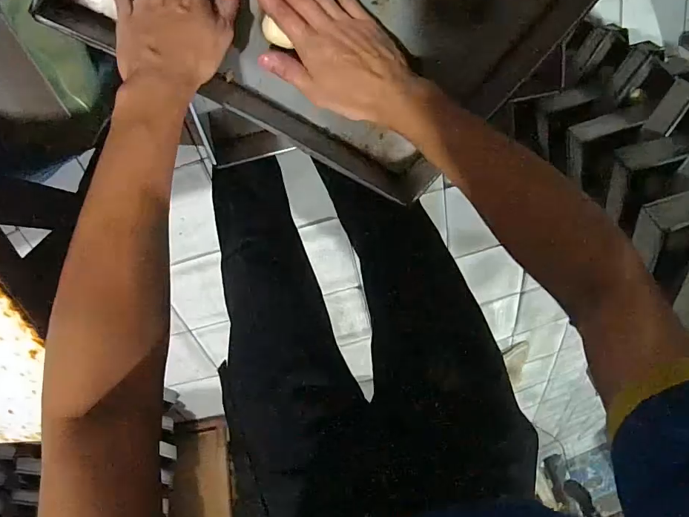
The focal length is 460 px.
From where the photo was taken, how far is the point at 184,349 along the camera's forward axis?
151.0 cm

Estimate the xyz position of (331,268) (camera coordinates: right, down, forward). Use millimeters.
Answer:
(-39, 30, 1447)

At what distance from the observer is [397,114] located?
39.1cm

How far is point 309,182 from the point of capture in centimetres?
125.8

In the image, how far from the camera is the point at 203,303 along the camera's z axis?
1.43m

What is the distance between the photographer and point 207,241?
4.156 ft

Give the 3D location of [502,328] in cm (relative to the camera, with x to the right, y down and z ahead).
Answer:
(64.5, 28.1, 178.9)

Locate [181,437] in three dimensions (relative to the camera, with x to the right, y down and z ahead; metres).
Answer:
(-0.655, 0.730, 1.699)

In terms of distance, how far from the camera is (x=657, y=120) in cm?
64.7

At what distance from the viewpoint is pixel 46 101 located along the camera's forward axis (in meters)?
0.47

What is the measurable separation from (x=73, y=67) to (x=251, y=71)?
24.8 cm

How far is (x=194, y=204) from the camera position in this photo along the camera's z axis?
1.18 m

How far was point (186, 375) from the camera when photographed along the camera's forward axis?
160.9cm
